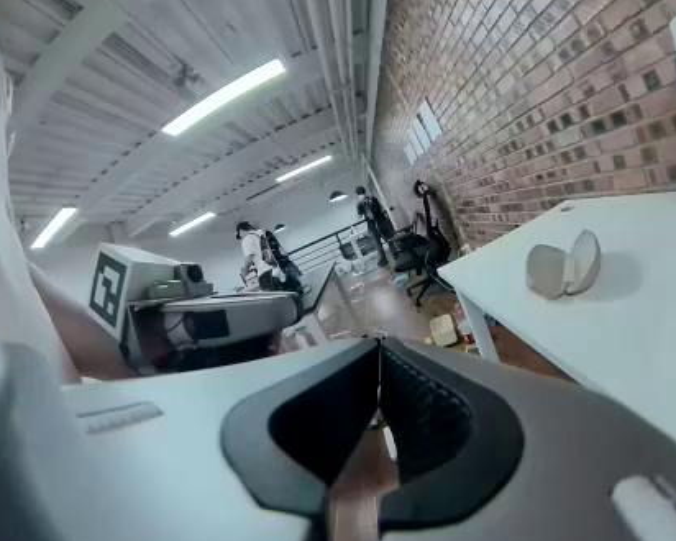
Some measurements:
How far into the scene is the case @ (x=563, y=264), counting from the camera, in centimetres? 36.9 centimetres
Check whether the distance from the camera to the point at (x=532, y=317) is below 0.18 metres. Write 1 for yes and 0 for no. 0
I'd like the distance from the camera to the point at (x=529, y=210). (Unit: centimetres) 95.3 centimetres
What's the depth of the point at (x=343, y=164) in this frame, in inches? 171.6 inches
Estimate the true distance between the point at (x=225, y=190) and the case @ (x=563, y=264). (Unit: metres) 5.072 metres
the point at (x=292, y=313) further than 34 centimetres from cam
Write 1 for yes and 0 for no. 0
